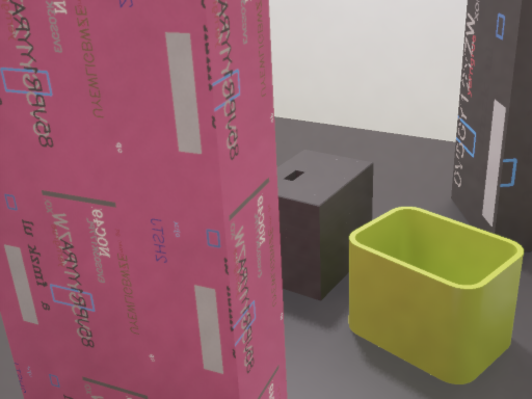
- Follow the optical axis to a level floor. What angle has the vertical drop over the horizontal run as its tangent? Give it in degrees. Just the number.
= 26
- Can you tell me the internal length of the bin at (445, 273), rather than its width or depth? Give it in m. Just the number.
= 0.066
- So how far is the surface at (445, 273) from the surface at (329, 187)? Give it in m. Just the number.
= 0.076
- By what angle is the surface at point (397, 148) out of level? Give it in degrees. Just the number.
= 0
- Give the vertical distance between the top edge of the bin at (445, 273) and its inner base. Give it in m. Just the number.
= 0.049
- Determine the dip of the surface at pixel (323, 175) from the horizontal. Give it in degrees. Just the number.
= 0
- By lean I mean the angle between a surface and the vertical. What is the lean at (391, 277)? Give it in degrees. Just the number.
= 0
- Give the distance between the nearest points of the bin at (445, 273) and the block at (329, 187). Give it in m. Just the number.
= 0.022
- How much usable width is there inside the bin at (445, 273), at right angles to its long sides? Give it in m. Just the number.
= 0.047
